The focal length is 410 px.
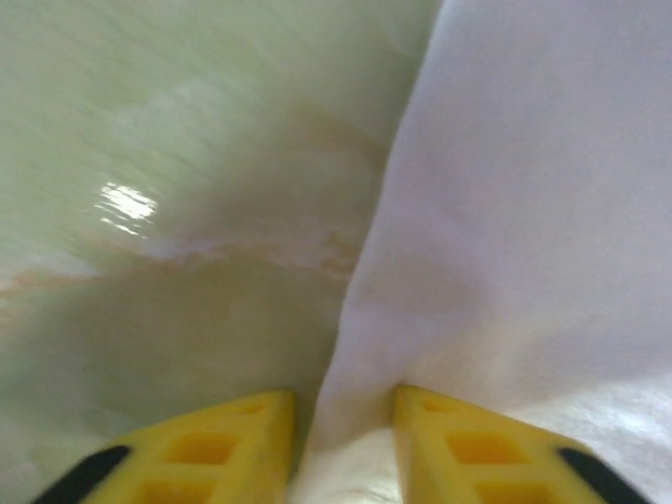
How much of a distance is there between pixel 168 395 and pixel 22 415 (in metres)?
0.029

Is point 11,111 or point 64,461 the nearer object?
point 11,111

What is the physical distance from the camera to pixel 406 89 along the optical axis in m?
0.067

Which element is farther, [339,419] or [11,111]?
[339,419]

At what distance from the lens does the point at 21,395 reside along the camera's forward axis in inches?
3.15

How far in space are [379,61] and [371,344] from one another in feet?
0.172

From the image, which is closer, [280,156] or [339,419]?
[280,156]

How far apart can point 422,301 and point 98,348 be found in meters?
0.063

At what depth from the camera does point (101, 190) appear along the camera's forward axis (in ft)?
0.222

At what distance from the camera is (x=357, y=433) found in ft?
0.301

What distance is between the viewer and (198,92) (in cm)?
6.4

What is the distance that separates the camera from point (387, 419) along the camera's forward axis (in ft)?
0.299

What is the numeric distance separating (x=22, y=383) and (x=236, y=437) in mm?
46

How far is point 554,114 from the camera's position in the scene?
72 millimetres

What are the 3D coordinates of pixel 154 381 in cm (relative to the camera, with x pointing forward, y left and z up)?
(8.2, 3.6, -2.6)

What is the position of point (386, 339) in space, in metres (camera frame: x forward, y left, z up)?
(0.084, -0.010, -0.018)

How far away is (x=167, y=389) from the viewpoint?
0.083 metres

